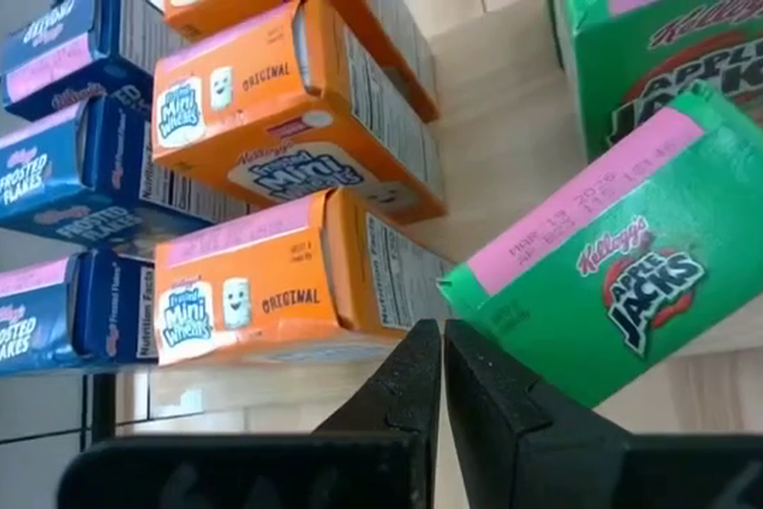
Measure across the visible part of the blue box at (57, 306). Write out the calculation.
Real span ≈ 4.0 cm
Endpoints: (55, 261), (60, 369)
Span in pixels = √((60 - 55)² + (369 - 261)²) = 108 px
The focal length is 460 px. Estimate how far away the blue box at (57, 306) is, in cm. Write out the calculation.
Distance = focal length × real span / span in pixels = 460 × 4.0 / 108 = 17.0 cm
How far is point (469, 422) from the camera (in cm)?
7.9
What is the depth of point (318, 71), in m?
0.136
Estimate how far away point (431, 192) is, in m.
0.219
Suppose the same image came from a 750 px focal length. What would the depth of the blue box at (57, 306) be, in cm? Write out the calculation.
Distance = focal length × real span / span in pixels = 750 × 4.0 / 108 = 27.8 cm
